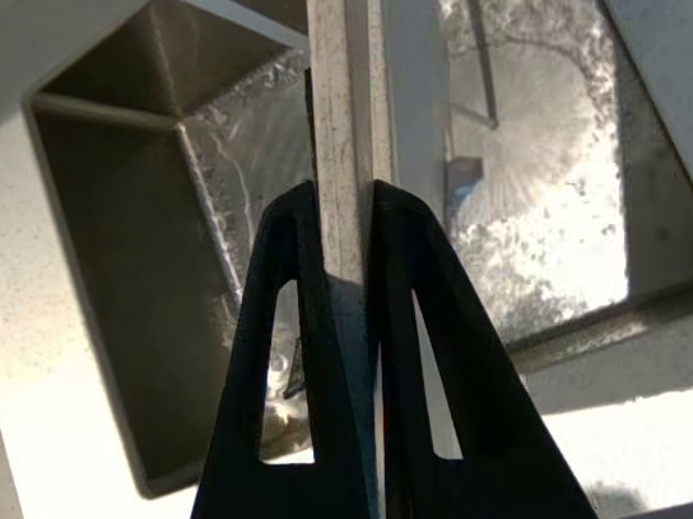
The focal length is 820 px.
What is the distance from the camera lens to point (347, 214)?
112mm

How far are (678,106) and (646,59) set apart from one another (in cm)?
3.3

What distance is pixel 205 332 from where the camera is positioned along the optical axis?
845 millimetres

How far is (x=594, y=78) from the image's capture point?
0.706 meters

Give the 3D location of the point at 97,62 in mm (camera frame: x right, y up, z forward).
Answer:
(-241, 190, 755)

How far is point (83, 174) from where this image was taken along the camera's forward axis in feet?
2.624

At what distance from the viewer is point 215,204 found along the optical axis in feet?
2.966

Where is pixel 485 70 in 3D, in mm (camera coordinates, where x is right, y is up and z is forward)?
(125, 174, 753)

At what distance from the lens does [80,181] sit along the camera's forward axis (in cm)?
79.3

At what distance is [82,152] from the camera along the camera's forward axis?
80.8 cm

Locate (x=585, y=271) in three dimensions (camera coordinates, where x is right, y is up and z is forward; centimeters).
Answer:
(20.0, -0.9, 71.2)

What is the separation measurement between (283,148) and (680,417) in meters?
0.499

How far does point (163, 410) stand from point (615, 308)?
0.416 m

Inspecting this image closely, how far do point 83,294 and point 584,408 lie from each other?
1.512 feet

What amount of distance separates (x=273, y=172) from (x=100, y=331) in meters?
0.251

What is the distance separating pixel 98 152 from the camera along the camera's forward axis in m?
0.826

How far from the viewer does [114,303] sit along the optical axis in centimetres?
77.0
